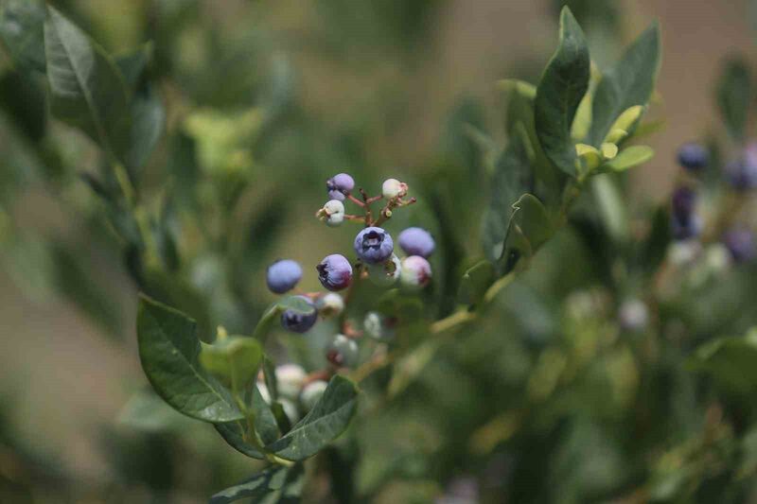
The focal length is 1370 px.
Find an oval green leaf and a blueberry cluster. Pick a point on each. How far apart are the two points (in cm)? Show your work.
Oval green leaf: pixel (562, 94), depth ≈ 46.3 cm
Blueberry cluster: pixel (363, 266), depth ≈ 47.4 cm
Offset across the image ≈ 8.9 cm
Depth offset = 47.4 − 46.3 = 1.1 cm
Straight-line distance = √(offset across the image² + depth offset²) = √(8.9² + 1.1²) = 9.0 cm
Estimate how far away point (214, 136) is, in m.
0.645
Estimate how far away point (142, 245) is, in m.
0.557
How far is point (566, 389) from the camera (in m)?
0.692
